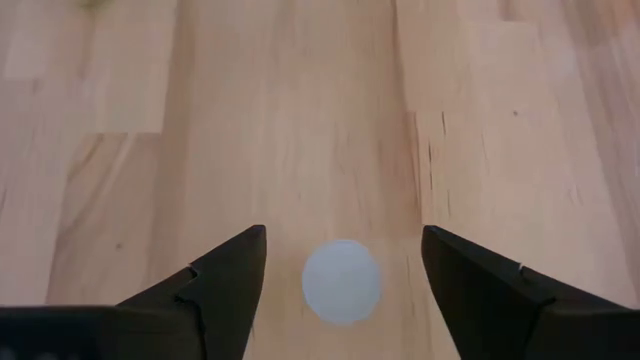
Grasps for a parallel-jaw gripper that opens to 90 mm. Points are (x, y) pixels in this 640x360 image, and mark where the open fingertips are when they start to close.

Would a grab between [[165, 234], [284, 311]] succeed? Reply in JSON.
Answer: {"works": false, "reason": "finger_hits_object"}

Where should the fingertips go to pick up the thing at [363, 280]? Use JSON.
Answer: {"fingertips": [[325, 341], [340, 222]]}

